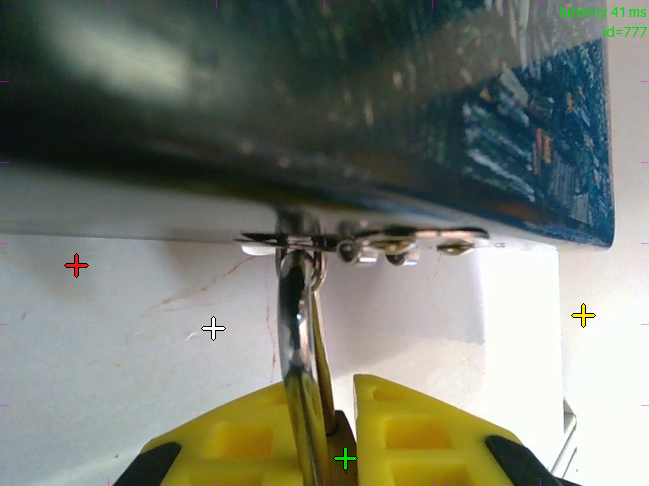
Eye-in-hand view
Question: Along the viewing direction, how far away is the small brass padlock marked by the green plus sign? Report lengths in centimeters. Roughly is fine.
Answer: 7 centimetres

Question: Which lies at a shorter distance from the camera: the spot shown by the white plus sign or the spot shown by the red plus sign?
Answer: The spot shown by the red plus sign

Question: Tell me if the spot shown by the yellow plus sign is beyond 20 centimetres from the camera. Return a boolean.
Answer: True

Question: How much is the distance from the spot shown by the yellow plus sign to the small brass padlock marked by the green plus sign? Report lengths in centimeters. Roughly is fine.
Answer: 57 centimetres

